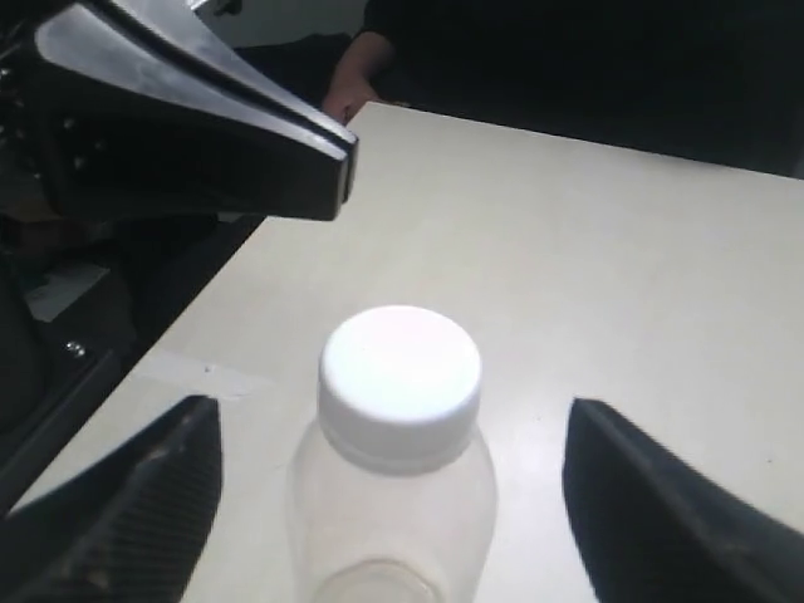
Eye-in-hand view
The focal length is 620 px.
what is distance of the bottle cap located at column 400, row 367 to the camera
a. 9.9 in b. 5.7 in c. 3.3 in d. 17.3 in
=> b. 5.7 in
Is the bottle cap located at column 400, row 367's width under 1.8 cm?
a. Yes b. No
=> b. No
